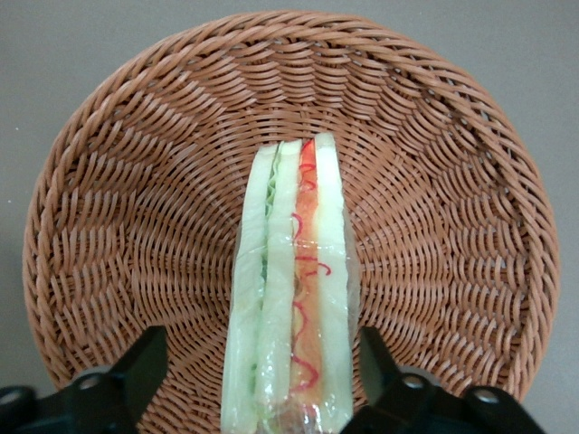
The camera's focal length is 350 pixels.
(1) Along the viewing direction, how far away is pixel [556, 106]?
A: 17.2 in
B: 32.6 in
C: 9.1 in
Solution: C
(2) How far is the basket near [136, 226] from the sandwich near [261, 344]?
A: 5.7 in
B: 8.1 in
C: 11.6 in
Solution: A
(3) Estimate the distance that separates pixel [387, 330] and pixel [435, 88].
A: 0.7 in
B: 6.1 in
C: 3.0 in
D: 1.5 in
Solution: B
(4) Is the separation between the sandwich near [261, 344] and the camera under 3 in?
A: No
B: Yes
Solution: A
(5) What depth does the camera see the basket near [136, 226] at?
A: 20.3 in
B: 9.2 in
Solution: B
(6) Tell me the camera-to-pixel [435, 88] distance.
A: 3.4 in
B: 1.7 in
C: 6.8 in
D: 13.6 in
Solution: C
